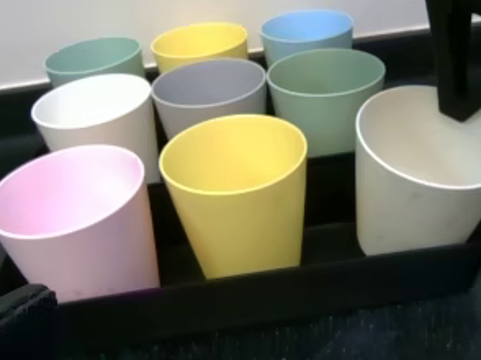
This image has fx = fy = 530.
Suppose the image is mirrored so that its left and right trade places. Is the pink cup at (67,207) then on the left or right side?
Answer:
Right
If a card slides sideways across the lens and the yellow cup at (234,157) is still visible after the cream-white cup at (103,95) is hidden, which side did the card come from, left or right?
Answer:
Left
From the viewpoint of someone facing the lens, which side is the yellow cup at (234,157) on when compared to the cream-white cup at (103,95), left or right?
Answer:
Left
